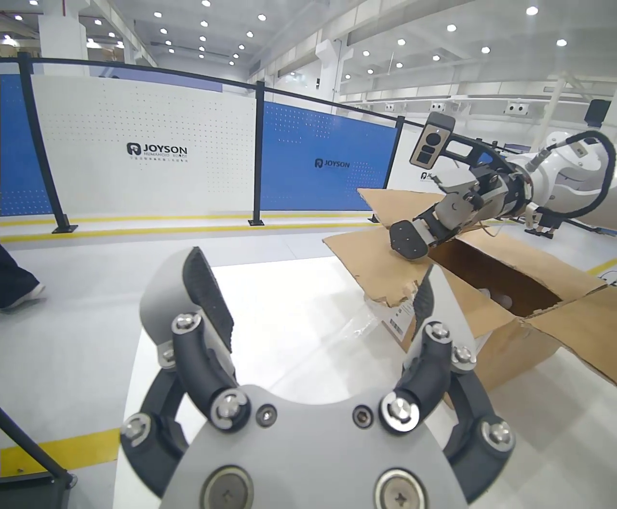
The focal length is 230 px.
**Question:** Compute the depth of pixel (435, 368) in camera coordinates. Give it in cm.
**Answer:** 7.0

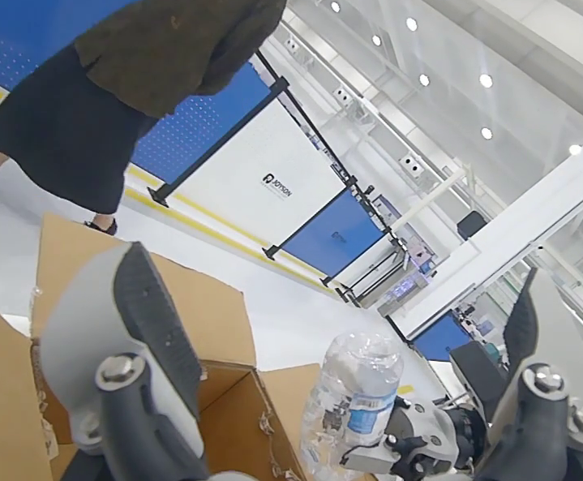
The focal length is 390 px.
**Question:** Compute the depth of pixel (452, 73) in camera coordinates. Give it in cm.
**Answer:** 622.0

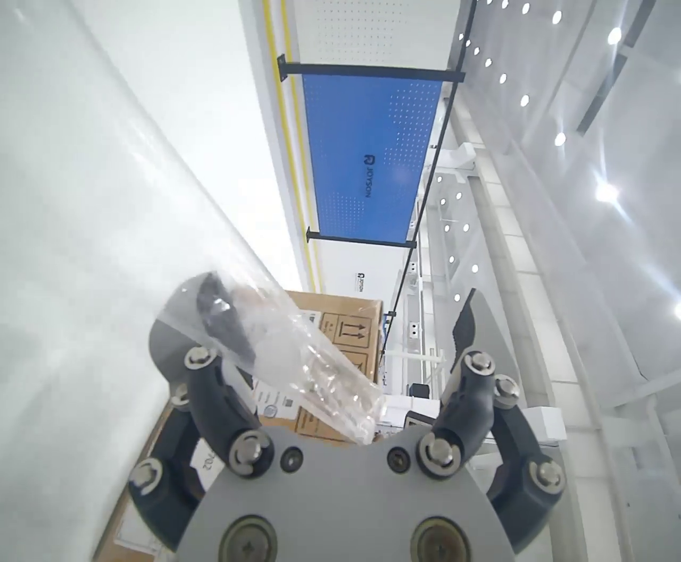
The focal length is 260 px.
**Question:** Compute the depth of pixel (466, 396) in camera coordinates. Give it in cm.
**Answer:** 7.3

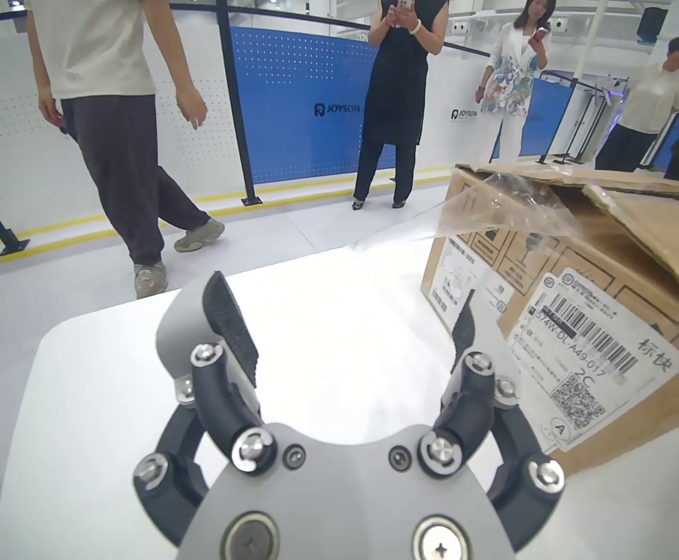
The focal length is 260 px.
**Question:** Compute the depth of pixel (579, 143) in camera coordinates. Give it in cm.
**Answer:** 375.3

